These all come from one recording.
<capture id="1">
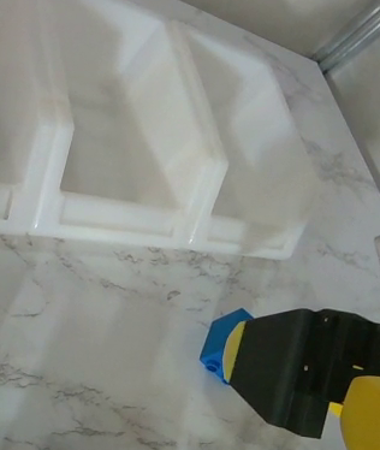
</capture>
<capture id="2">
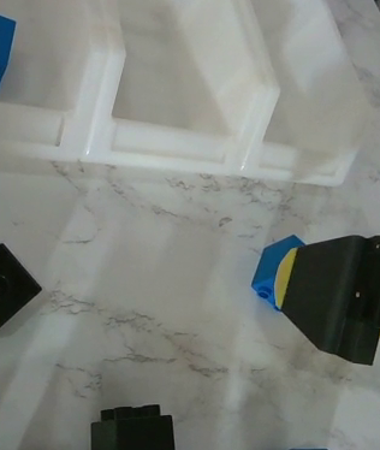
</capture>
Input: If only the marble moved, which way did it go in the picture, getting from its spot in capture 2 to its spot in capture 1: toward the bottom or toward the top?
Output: Toward the bottom.
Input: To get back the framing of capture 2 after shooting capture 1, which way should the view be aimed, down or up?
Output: Down.
